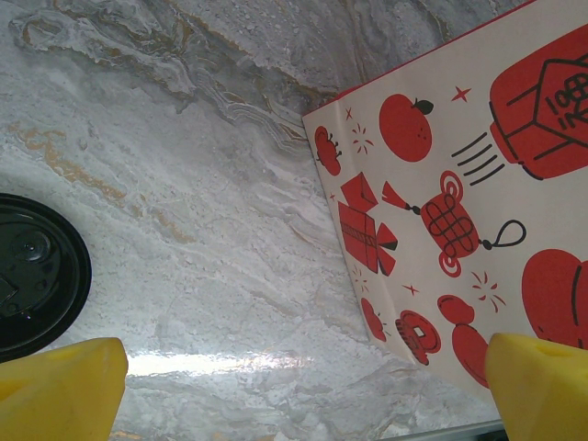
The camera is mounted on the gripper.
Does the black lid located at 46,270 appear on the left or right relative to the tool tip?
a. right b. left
b. left
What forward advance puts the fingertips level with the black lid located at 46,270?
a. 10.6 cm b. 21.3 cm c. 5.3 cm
a. 10.6 cm
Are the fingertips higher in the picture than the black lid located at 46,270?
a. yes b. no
b. no
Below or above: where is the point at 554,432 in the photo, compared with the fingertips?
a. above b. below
b. below
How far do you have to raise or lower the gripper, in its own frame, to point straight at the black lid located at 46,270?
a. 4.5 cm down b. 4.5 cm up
a. 4.5 cm down
